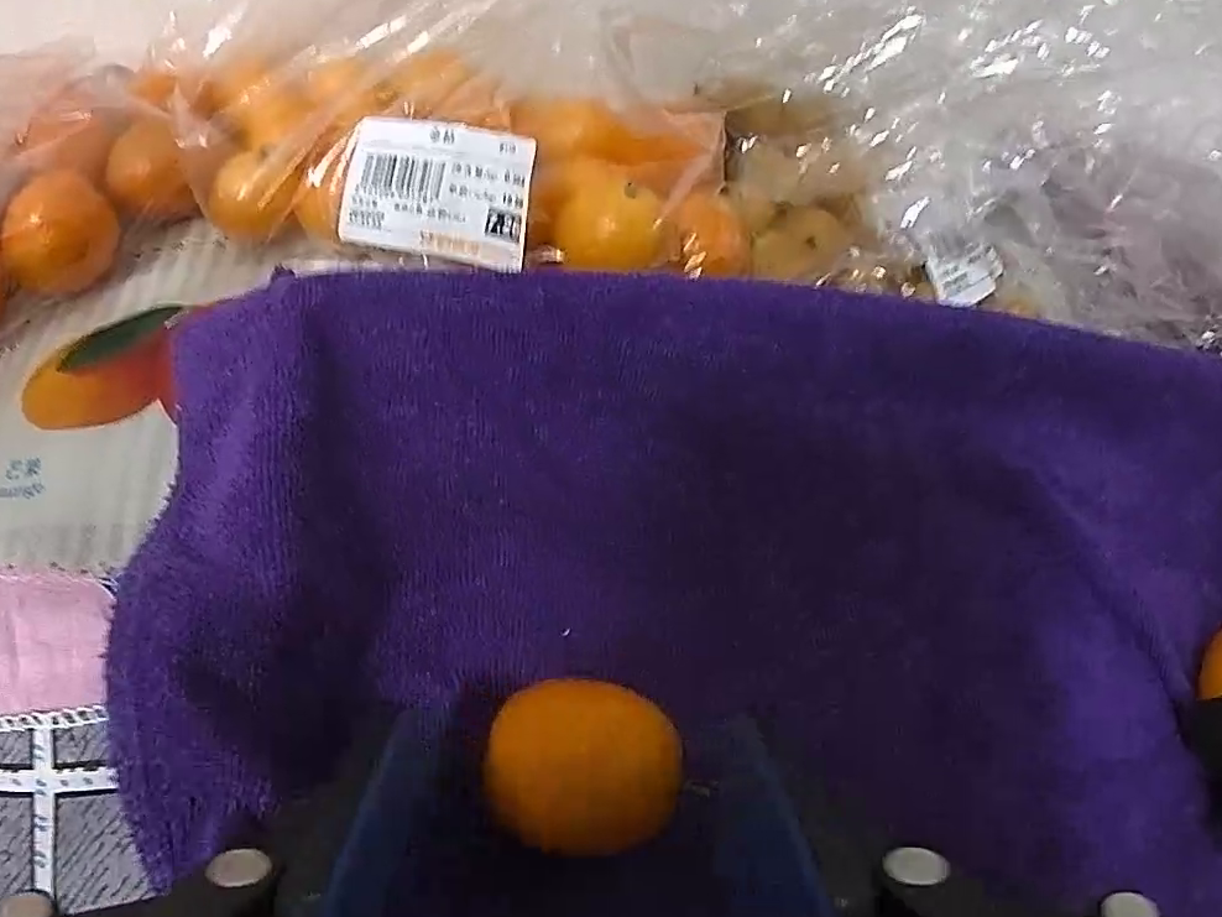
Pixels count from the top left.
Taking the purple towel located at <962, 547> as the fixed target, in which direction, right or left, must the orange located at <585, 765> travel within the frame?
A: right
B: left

A

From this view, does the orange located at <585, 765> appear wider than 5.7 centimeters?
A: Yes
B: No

B

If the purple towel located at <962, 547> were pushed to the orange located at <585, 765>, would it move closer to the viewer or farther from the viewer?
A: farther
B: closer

B

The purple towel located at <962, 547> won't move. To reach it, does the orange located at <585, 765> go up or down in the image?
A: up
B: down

A

